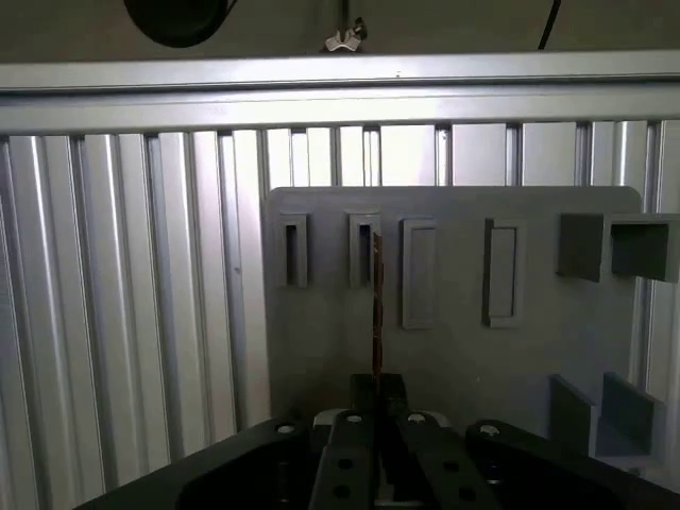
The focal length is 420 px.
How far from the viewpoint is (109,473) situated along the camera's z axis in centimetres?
24.6

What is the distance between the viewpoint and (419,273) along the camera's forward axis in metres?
0.221

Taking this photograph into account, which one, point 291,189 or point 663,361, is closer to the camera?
point 291,189

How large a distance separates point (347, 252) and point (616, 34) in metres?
1.149

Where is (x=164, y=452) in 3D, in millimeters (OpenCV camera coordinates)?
(-104, 113, 244)

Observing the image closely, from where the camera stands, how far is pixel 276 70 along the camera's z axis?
0.722 feet

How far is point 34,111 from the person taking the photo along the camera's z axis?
22.0 cm

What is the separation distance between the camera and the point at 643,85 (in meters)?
0.229

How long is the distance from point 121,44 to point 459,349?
3.590 ft

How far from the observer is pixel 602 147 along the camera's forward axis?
0.758ft

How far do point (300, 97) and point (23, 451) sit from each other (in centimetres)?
25.6

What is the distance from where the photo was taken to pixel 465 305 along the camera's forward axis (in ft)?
0.757

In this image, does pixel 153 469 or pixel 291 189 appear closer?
pixel 291 189

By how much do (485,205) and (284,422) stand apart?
0.533 feet

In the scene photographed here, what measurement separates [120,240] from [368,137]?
147mm

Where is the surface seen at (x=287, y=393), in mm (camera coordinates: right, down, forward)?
(-30, 75, 234)

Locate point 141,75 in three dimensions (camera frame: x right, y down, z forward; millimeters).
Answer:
(-104, -96, 218)

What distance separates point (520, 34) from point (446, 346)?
101.9 centimetres

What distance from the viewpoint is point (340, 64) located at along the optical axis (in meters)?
0.221

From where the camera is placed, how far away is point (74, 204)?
22.6 cm
